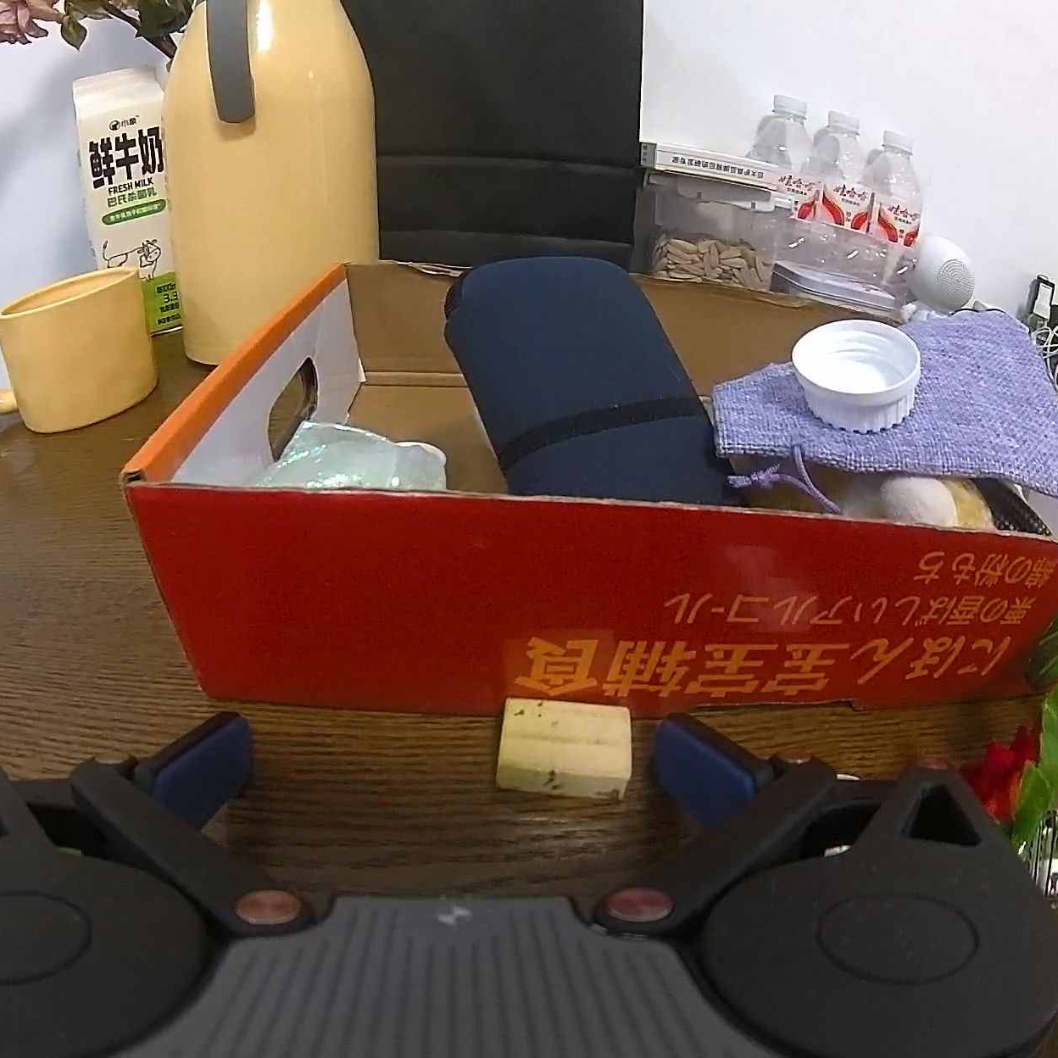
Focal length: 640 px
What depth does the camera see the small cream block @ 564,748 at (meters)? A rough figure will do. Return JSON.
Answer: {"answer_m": 0.14}
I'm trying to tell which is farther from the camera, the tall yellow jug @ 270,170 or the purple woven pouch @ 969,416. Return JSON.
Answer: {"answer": "tall yellow jug"}
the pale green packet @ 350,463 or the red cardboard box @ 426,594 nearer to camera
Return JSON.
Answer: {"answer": "red cardboard box"}
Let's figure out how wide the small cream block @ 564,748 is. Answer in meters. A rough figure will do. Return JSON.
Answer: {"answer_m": 0.03}
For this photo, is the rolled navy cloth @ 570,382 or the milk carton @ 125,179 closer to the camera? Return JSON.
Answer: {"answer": "rolled navy cloth"}
